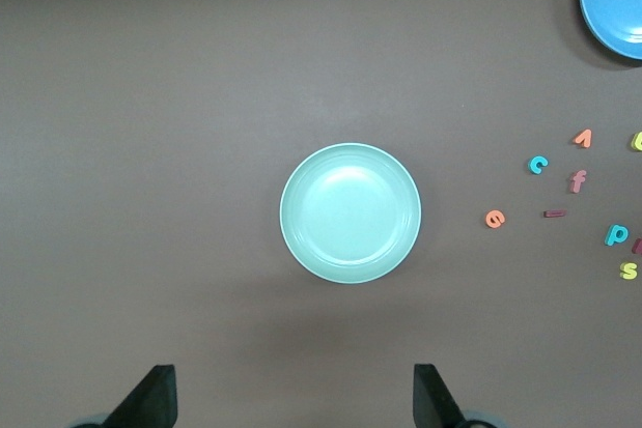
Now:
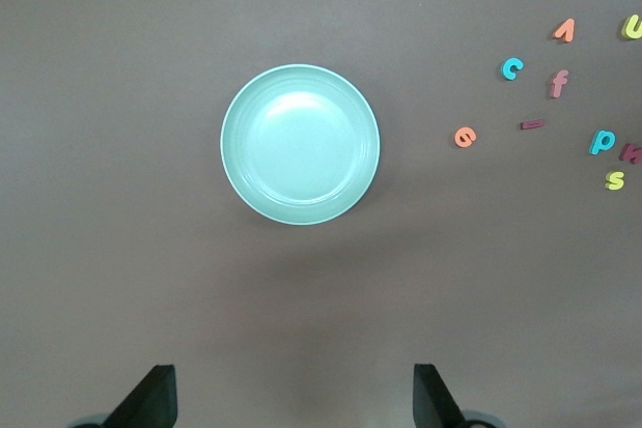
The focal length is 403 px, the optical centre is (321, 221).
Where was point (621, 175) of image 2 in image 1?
[634, 266]
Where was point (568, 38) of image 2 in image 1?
[586, 145]
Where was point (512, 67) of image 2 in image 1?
[538, 164]
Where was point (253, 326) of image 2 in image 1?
[283, 377]
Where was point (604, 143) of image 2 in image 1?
[618, 236]
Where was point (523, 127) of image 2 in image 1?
[546, 216]
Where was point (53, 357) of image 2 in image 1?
[85, 388]
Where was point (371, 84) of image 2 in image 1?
[416, 166]
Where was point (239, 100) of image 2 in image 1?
[302, 167]
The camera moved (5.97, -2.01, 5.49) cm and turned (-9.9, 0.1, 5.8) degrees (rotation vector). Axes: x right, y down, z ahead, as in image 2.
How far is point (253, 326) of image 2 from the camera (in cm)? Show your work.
In image 1: (283, 377)
Lens distortion: small
Corrected for the turn = (283, 377) rotated by (9.9, -0.1, -5.8) degrees = (296, 304)
Disparity in x = 296 - 253 = 43 px
Pixels from centre = 296 - 321 = -25 px
Depth = (focal length × move right - pixels from centre × move ahead) / disparity = (403 × 5.97 - (-25) × 5.49) / 43 = (2405.91 - (-137.25)) / 43 = 2543.16 / 43 = 59.1 cm
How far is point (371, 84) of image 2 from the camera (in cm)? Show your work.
In image 1: (416, 166)
Lens distortion: small
Corrected for the turn = (416, 166) rotated by (9.9, -0.1, -5.8) degrees = (409, 83)
Disparity in x = 409 - 371 = 38 px
Pixels from centre = 409 - 321 = 88 px
Depth = (focal length × move right - pixels from centre × move ahead) / disparity = (403 × 5.97 - 88 × 5.49) / 38 = (2405.91 - 483.12) / 38 = 1922.79 / 38 = 50.6 cm
